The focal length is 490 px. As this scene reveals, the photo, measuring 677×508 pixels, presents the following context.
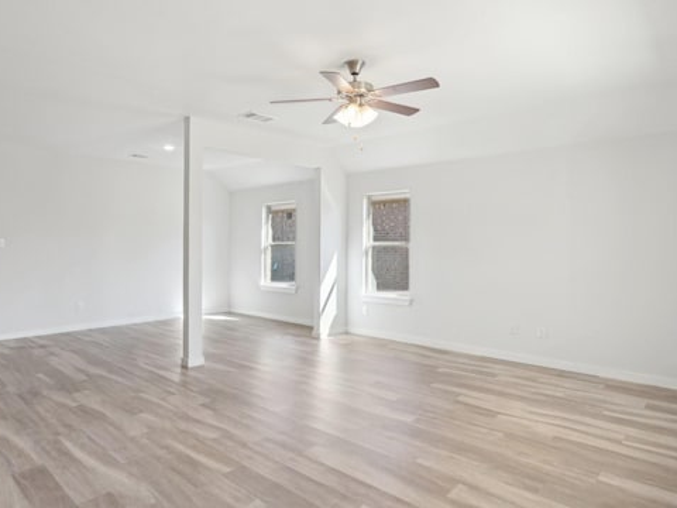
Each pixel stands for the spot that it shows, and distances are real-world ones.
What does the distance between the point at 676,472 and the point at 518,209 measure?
3.13 meters

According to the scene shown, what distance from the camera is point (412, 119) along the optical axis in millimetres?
5164

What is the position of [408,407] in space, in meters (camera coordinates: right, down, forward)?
(0.54, 1.21, 3.94)

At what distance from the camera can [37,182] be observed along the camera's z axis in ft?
21.0

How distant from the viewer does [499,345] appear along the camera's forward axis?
5730mm

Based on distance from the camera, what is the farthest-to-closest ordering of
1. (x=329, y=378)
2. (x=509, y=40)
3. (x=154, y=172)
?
(x=154, y=172) → (x=329, y=378) → (x=509, y=40)

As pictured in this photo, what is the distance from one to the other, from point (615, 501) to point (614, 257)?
2.95m

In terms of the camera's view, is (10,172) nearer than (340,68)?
No

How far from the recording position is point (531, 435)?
11.2 ft

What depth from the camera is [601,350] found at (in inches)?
199

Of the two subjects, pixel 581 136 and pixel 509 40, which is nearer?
pixel 509 40

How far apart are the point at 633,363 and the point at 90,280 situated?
6.81 metres

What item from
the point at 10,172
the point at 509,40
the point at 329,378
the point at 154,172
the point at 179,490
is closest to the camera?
the point at 179,490

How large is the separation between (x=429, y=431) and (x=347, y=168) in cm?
427

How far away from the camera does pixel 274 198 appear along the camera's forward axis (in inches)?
327

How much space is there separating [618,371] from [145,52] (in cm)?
499

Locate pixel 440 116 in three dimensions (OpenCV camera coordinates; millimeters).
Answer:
(1013, -1381, 5046)

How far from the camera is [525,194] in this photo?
5.51 m

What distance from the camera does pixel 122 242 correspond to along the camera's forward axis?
736 centimetres

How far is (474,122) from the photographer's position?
522cm

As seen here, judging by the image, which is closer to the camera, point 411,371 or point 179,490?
point 179,490

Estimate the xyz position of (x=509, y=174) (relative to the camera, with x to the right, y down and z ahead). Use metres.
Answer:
(1.87, -0.88, 5.61)

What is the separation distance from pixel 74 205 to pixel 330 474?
230 inches
